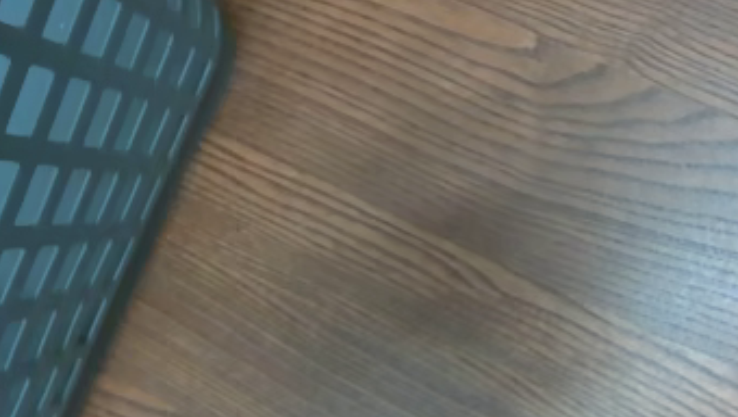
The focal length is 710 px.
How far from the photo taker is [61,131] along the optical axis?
312 mm

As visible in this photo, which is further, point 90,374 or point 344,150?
point 90,374

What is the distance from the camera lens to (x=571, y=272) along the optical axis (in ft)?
1.221

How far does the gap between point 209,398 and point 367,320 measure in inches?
4.31

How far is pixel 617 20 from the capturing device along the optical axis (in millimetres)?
373

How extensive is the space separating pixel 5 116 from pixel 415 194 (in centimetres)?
20.1

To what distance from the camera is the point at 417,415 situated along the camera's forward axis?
39.1cm

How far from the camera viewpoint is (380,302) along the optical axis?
0.400m

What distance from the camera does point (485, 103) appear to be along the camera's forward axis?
0.390 meters

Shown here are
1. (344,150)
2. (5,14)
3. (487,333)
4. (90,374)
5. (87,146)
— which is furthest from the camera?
(90,374)

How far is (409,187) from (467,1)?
0.354 ft

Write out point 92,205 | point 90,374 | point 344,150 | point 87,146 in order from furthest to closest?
point 90,374 > point 344,150 > point 92,205 > point 87,146

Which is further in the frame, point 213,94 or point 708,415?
point 213,94

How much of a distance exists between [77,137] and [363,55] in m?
0.161

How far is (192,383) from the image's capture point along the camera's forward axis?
42.9 centimetres

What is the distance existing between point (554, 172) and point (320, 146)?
0.134 metres

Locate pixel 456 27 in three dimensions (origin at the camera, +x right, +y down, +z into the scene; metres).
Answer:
(0.050, -0.100, 0.397)

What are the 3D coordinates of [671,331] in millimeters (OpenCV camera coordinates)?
(161, 65, 356)

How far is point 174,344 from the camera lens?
1.422 feet

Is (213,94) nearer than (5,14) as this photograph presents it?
No

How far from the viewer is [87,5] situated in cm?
28.9

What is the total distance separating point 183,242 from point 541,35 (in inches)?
9.41

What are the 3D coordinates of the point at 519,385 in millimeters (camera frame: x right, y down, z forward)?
(83, 98, 376)
